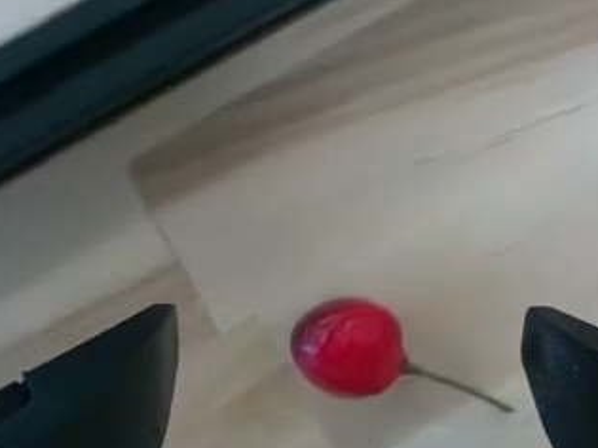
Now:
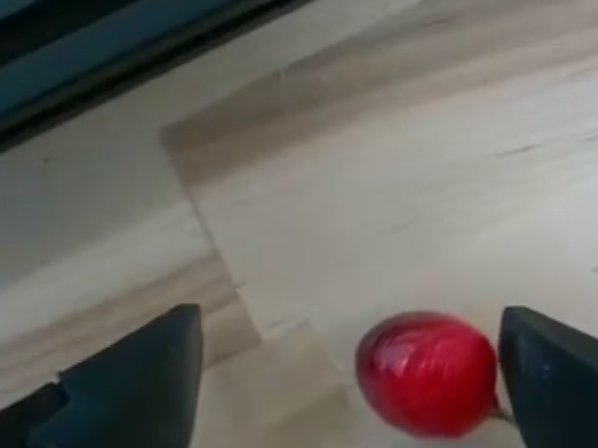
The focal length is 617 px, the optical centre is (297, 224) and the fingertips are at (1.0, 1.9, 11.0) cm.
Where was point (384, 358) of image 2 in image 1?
[312, 337]
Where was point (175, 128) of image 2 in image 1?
[140, 159]
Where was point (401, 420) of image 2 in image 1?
[329, 386]
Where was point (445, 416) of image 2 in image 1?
[364, 380]
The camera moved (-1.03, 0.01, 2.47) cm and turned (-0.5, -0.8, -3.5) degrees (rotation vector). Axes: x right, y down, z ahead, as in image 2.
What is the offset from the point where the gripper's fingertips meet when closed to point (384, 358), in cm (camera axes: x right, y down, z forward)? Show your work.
Match in image 1: (312, 337)
Lens distortion: small
Without the rotation = (312, 337) rotated by (0.5, 0.8, 3.5) degrees = (314, 332)
Disparity in x = 314 − 384 = -70 px
Pixels from centre = 314 − 297 = 17 px
Depth = (focal length × move right − pixels from centre × move ahead) / disparity = (617 × (-1.03) − 17 × 2.47) / (-70) = (-635.51 − 41.99) / (-70) = -677.5 / (-70) = 9.7 cm
Right of the camera = (x − centre x) × depth / focal length = (384 − 297) × 9.7 / 617 = 1.4 cm
Down from the camera = (y − centre y) × depth / focal length = (358 − 224) × 9.7 / 617 = 2.1 cm
Offset = (right, down, depth) − fingertips = (1.4, 2.1, 9.7) − (1.0, 1.9, 11.0) = (0.4, 0.2, -1.3) cm
Between the fingers? yes
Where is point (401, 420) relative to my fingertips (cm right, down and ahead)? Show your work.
Match in image 1: (329, 386)
Lens distortion: small
Without the rotation = (329, 386) rotated by (0.5, 0.8, 3.5) degrees = (328, 382)
Disparity in x = 328 − 401 = -73 px
Pixels from centre = 328 − 297 = 31 px
Depth = (focal length × move right − pixels from centre × move ahead) / disparity = (617 × (-1.03) − 31 × 2.47) / (-73) = (-635.51 − 76.57) / (-73) = -712.08 / (-73) = 9.8 cm
Right of the camera = (x − centre x) × depth / focal length = (401 − 297) × 9.8 / 617 = 1.7 cm
Down from the camera = (y − centre y) × depth / focal length = (420 − 224) × 9.8 / 617 = 3.1 cm
Offset = (right, down, depth) − fingertips = (1.7, 3.1, 9.8) − (1.0, 1.9, 11.0) = (0.7, 1.2, -1.2) cm
Between the fingers? yes
